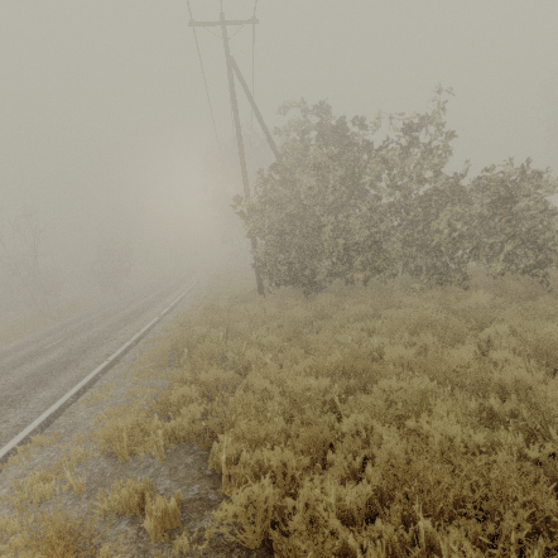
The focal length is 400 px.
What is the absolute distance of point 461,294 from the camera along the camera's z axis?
393 inches

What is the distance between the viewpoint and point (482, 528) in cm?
337

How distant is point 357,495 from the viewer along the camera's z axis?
3.80 meters

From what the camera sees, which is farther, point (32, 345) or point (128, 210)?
point (128, 210)

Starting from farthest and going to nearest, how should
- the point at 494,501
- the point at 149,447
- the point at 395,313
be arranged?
the point at 395,313 → the point at 149,447 → the point at 494,501

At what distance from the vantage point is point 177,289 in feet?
100

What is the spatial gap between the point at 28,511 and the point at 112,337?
10.5m

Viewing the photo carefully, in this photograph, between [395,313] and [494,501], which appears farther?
[395,313]

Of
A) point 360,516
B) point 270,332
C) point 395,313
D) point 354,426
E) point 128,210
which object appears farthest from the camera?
point 128,210

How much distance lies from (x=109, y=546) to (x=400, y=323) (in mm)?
6801

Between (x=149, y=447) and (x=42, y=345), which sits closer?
(x=149, y=447)

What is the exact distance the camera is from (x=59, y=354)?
13.3 m

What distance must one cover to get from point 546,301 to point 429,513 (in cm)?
652

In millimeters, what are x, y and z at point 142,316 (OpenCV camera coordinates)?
(-6587, 1826, 19228)

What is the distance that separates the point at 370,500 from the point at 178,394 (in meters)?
3.78

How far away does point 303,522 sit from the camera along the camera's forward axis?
3.55 metres

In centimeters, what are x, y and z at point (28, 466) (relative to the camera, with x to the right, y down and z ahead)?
(-381, 286, 600)

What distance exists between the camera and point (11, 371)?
11.9 meters

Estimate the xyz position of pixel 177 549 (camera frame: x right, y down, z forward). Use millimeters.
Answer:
(-953, 2540, 3702)

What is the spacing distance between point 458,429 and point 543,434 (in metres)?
1.07

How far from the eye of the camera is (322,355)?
793 cm
